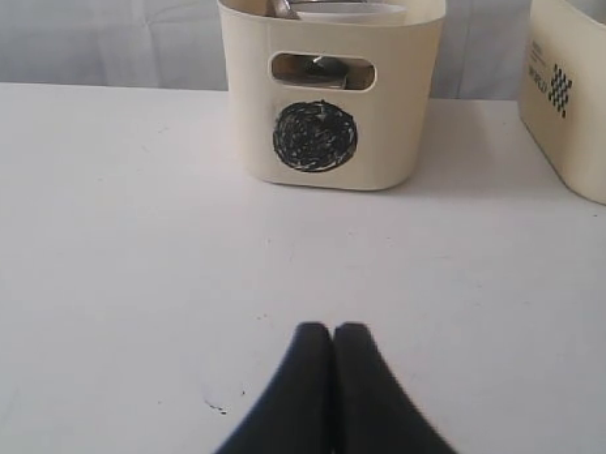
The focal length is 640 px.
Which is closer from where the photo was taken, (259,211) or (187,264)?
(187,264)

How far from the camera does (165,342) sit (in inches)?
16.30

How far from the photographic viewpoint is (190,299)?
0.45 meters

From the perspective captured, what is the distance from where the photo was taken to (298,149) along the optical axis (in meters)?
0.57

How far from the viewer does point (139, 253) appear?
50.2cm

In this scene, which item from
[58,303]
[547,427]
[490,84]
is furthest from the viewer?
[490,84]

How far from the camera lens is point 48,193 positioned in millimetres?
585

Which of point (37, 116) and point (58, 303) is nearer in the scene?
point (58, 303)

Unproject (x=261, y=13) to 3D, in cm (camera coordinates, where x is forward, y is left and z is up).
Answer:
(68.1, 4.4, 22.8)

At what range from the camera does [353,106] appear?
1.792 feet

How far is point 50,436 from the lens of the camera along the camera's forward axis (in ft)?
1.16

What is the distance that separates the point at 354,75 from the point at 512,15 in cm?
35.6

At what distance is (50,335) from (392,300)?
226 mm

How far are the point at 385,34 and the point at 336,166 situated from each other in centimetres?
12.3

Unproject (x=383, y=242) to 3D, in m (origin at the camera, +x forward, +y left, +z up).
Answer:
(0.517, -0.065, -0.012)

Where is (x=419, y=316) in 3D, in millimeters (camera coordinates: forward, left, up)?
(438, -79, -61)

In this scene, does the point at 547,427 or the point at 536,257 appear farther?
the point at 536,257

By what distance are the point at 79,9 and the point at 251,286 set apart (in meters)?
0.57

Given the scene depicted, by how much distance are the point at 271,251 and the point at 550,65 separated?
1.155 feet

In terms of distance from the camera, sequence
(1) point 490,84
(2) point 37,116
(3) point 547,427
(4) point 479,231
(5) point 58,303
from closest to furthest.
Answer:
(3) point 547,427
(5) point 58,303
(4) point 479,231
(2) point 37,116
(1) point 490,84

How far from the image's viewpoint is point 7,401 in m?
0.37

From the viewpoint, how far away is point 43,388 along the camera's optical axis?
1.257ft

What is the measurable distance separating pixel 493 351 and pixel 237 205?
25.7 centimetres
